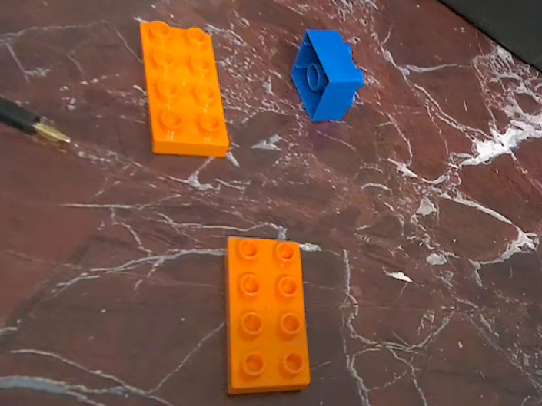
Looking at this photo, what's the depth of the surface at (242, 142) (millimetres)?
282 millimeters
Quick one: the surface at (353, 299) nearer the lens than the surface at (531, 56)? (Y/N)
Y
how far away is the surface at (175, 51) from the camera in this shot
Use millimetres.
286 millimeters
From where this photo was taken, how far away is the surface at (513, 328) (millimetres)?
268 millimeters
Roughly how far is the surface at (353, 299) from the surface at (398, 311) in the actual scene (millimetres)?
25 millimeters
